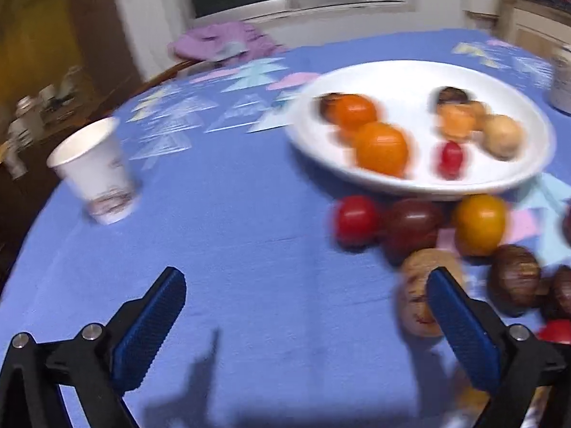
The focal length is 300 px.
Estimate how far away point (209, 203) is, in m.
0.24
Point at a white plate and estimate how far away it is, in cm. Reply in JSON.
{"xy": [400, 88], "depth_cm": 33.1}
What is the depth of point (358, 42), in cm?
52.8
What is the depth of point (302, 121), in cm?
27.1
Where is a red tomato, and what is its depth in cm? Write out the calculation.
Pixel: (355, 217)
Edge pixels: (356, 196), (356, 247)
Apparent size = 247 - 196 = 51 px
Real size ≈ 3.1 cm
Distance from the camera = focal length · real size / apparent size = 300 · 3.1 / 51 = 18.2 cm
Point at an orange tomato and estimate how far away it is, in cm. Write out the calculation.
Pixel: (382, 148)
Edge pixels: (353, 140), (409, 155)
Apparent size = √((409 - 353)² + (155 - 140)²) = 58 px
Real size ≈ 4.0 cm
Distance from the camera = focal length · real size / apparent size = 300 · 4.0 / 58 = 20.7 cm
